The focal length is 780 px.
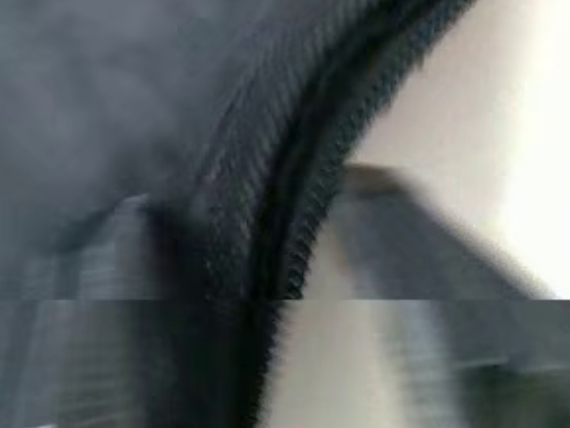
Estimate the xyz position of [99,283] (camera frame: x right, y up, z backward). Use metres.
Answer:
(-0.019, -0.007, -0.077)

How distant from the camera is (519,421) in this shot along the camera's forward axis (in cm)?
6.6

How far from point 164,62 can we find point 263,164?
0.081 ft

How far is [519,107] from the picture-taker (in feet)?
0.421

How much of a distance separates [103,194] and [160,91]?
0.016m

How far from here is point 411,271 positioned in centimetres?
7.5

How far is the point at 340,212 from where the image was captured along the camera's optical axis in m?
0.081

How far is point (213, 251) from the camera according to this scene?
8.9 cm

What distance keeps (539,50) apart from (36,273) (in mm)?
86

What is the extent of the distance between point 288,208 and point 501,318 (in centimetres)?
2.6

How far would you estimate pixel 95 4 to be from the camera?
104 millimetres

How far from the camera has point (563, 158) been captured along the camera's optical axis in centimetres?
12.9

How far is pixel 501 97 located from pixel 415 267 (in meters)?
0.061

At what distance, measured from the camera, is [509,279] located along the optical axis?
7.6cm

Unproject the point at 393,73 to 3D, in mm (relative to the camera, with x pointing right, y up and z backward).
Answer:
(12, 15, -88)

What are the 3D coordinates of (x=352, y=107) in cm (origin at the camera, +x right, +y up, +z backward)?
(0.7, 1.2, -8.6)

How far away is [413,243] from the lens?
0.254ft
